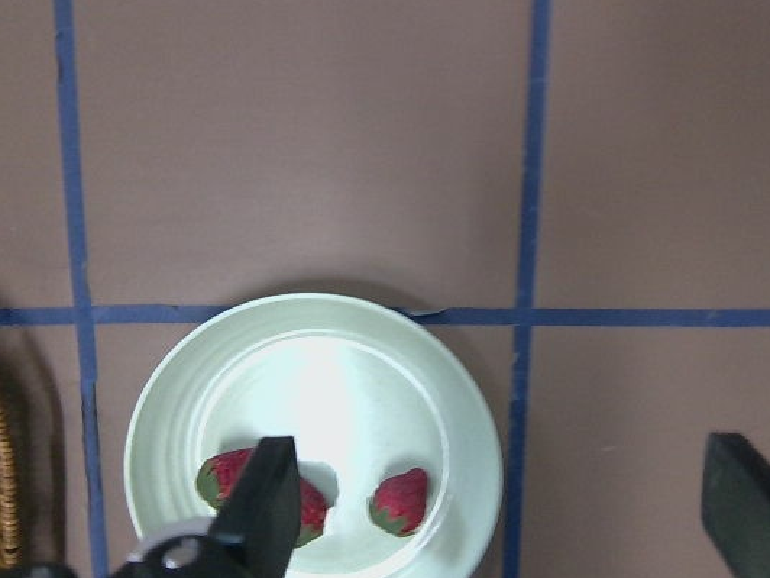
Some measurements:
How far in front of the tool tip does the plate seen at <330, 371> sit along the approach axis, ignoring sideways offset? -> 7.7 inches
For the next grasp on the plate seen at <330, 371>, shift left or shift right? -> Left
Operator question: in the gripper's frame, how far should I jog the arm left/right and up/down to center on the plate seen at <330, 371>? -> Left by 3.1 inches, then down by 1.8 inches
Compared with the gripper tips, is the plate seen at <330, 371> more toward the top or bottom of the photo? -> Top
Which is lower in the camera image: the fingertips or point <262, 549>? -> Point <262, 549>
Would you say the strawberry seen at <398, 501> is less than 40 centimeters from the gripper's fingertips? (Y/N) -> Y
